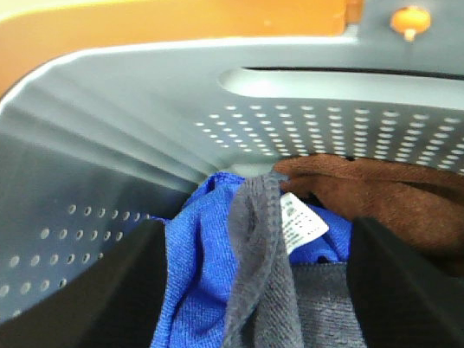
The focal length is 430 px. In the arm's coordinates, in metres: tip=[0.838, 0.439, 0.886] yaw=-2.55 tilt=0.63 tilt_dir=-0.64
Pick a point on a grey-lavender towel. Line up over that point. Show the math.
Grey-lavender towel: pixel (266, 312)
Going straight down, the gripper lands at: (270, 246)
Gap right in the picture ≈ -0.002 m
Gap up in the picture ≈ -0.021 m
Picture right, in the arm's axes = (cos(yaw), sin(yaw)) = (cos(-2.55), sin(-2.55)) = (-0.830, -0.558)
Picture up, in the arm's axes = (-sin(yaw), cos(yaw)) = (0.558, -0.830)
Move = gap right × picture right + gap up × picture up = -0.002 × (-0.830, -0.558) + (-0.021) × (0.558, -0.830) = (-0.010, 0.019) m
New position = tip + move = (0.838, 0.439) + (-0.010, 0.019) = (0.828, 0.458) m
Distance to move = √((-0.010)² + 0.019²) = 0.021 m
Lined up already (within 0.02 m)? 0.021 ≥ 0.02, so no
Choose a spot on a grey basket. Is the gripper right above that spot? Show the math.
Grey basket: pixel (111, 121)
Going straight down, the gripper lands at: (270, 246)
Gap right in the picture ≈ -0.063 m
Gap up in the picture ≈ 0.047 m
Picture right, in the arm's axes = (cos(yaw), sin(yaw)) = (cos(-2.55), sin(-2.55)) = (-0.830, -0.558)
Picture up, in the arm's axes = (-sin(yaw), cos(yaw)) = (0.558, -0.830)
Move = gap right × picture right + gap up × picture up = -0.063 × (-0.830, -0.558) + 0.047 × (0.558, -0.830) = (0.079, -0.004) m
New position = tip + move = (0.838, 0.439) + (0.079, -0.004) = (0.917, 0.435) m
Distance to move = √(0.079² + (-0.004)²) = 0.079 m
Lined up (within 0.02 m)? 0.079 ≥ 0.02, so no
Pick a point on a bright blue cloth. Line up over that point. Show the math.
Bright blue cloth: pixel (197, 269)
Going straight down, the gripper lands at: (270, 246)
Gap right in the picture ≈ -0.039 m
Gap up in the picture ≈ -0.011 m
Picture right, in the arm's axes = (cos(yaw), sin(yaw)) = (cos(-2.55), sin(-2.55)) = (-0.830, -0.558)
Picture up, in the arm's axes = (-sin(yaw), cos(yaw)) = (0.558, -0.830)
Move = gap right × picture right + gap up × picture up = -0.039 × (-0.830, -0.558) + (-0.011) × (0.558, -0.830) = (0.026, 0.031) m
New position = tip + move = (0.838, 0.439) + (0.026, 0.031) = (0.864, 0.470) m
Distance to move = √(0.026² + 0.031²) = 0.040 m
Lined up already (within 0.02 m)? 0.040 ≥ 0.02, so no
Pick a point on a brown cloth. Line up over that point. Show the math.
Brown cloth: pixel (413, 209)
Going straight down, the gripper lands at: (270, 246)
Gap right in the picture ≈ 0.056 m
Gap up in the picture ≈ 0.018 m
Picture right, in the arm's axes = (cos(yaw), sin(yaw)) = (cos(-2.55), sin(-2.55)) = (-0.830, -0.558)
Picture up, in the arm's axes = (-sin(yaw), cos(yaw)) = (0.558, -0.830)
Move = gap right × picture right + gap up × picture up = 0.056 × (-0.830, -0.558) + 0.018 × (0.558, -0.830) = (-0.036, -0.046) m
New position = tip + move = (0.838, 0.439) + (-0.036, -0.046) = (0.802, 0.393) m
Distance to move = √((-0.036)² + (-0.046)²) = 0.058 m
Lined up already (within 0.02 m)? 0.058 ≥ 0.02, so no
